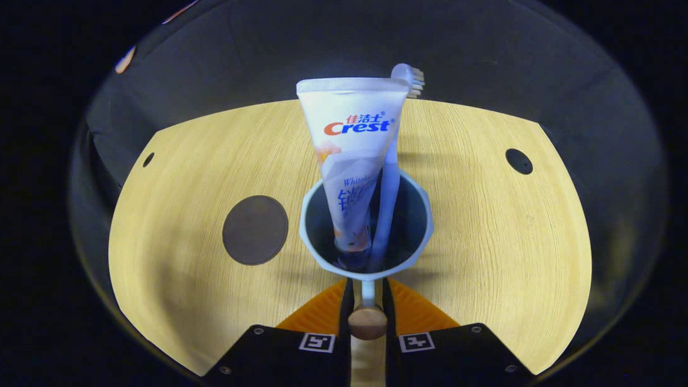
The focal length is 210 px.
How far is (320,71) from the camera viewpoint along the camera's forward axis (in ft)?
0.835

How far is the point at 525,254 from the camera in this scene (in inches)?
5.91

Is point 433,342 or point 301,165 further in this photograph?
point 301,165

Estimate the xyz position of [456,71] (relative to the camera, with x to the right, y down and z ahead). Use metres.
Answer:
(0.157, -0.205, 0.206)

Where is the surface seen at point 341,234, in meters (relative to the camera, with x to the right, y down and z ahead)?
(-0.002, 0.029, 0.124)

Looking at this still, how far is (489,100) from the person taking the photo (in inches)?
9.48

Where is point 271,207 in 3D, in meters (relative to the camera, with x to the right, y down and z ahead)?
(-0.085, 0.018, 0.223)

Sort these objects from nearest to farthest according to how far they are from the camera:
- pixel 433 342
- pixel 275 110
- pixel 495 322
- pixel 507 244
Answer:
pixel 433 342
pixel 495 322
pixel 507 244
pixel 275 110

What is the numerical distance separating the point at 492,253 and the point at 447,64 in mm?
285

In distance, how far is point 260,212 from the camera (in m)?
0.222

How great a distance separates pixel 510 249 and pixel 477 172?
11.7cm

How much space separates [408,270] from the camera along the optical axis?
0.562ft

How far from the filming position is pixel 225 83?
0.264m

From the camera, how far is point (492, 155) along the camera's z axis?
22.4 centimetres

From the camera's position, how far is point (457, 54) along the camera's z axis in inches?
6.89

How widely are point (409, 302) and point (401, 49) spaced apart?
0.309 m

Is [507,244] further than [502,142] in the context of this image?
No

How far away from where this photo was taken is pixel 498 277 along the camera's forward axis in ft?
0.480

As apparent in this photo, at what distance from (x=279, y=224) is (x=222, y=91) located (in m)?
0.314

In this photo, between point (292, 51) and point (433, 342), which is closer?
point (433, 342)

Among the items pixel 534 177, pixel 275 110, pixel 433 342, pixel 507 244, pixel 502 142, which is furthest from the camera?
pixel 275 110

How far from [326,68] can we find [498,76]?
26.5 cm

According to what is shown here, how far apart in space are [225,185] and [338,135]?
240mm
